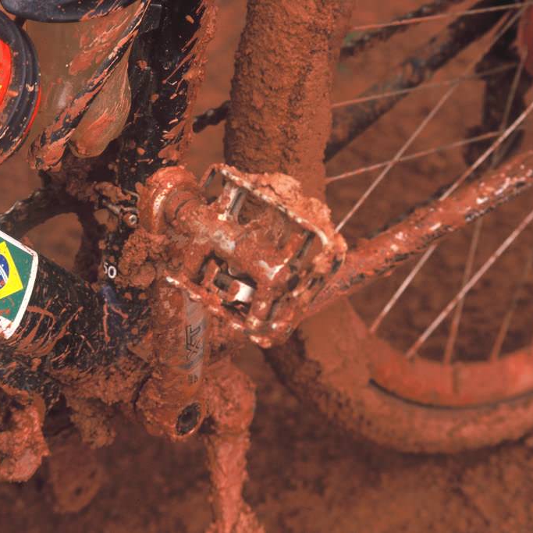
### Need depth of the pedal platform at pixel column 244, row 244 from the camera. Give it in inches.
Depth: 22.1 in.

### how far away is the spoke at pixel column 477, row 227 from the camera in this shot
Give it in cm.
Close to 97.7 cm.

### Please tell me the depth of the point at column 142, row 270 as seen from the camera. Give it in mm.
627 mm or so.

